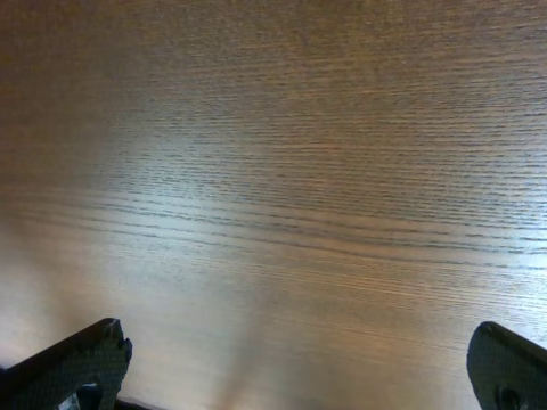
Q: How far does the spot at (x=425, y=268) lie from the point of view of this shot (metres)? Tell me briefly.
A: The camera is separated from the spot at (x=425, y=268) by 0.197 m.
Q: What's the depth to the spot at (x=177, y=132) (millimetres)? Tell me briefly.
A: The spot at (x=177, y=132) appears at a camera distance of 203 mm.
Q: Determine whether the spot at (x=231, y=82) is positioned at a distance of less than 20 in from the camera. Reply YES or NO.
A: YES
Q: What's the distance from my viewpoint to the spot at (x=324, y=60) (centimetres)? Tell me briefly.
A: The spot at (x=324, y=60) sits 15.3 cm from the camera.
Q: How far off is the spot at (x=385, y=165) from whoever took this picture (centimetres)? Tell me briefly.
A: The spot at (x=385, y=165) sits 17.1 cm from the camera.
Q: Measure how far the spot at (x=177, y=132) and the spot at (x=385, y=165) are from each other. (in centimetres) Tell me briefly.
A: The real-world distance between the spot at (x=177, y=132) and the spot at (x=385, y=165) is approximately 11.1 cm.
